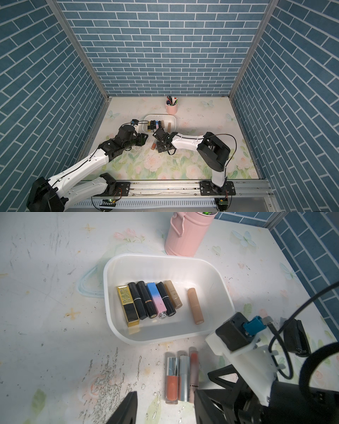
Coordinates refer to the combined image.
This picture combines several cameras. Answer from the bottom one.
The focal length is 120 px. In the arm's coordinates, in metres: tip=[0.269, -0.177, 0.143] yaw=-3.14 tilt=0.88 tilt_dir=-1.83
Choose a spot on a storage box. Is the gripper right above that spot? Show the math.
Storage box: at (105, 285)
Spot straight below the gripper: (143, 383)
Offset right in the picture ≈ -0.080 m
Offset up in the picture ≈ 0.139 m
Picture right, in the arm's axes = (cos(yaw), sin(yaw)) = (cos(-3.14), sin(-3.14)) = (-1.000, -0.002)
Picture up, in the arm's axes = (-sin(yaw), cos(yaw)) = (0.002, -1.000)
Move = offset right × picture right + offset up × picture up = -0.080 × (-1.000, -0.002) + 0.139 × (0.002, -1.000) = (0.080, -0.139) m
New position = tip + move = (0.269, -0.177) + (0.080, -0.139) = (0.349, -0.316) m
Length of the move = √(0.080² + (-0.139)²) = 0.160 m
Lined up (within 0.02 m)? 0.160 ≥ 0.02, so no
